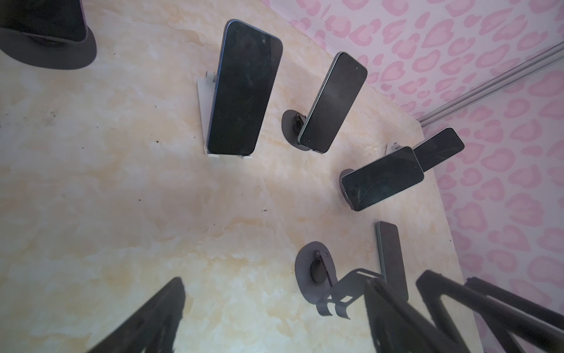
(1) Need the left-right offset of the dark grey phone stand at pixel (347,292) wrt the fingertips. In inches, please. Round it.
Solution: Right 4 inches
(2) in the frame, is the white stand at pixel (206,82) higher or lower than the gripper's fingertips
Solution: Higher
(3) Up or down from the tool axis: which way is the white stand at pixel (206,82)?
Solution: Up
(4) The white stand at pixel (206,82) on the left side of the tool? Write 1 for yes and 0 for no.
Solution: 1
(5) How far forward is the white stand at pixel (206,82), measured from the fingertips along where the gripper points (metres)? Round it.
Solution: 0.28 metres
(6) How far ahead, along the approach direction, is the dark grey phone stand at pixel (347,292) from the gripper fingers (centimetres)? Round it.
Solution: 11 centimetres
